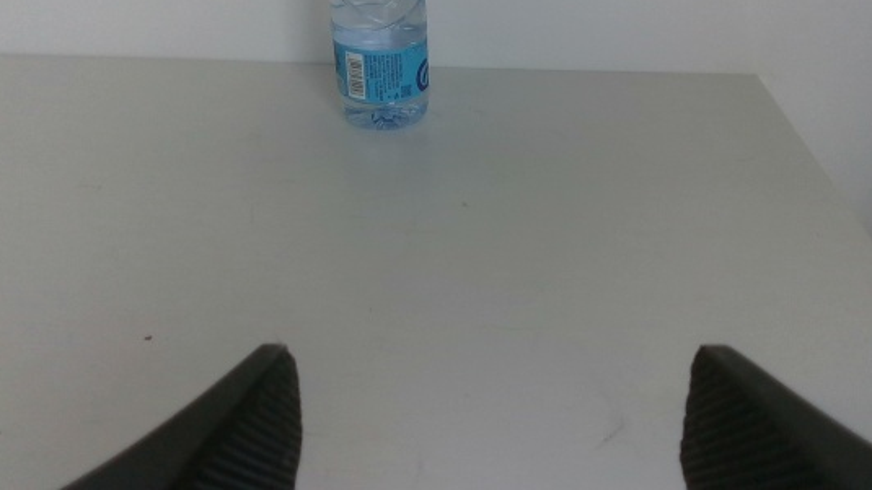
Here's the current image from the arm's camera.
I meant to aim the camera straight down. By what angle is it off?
approx. 56 deg
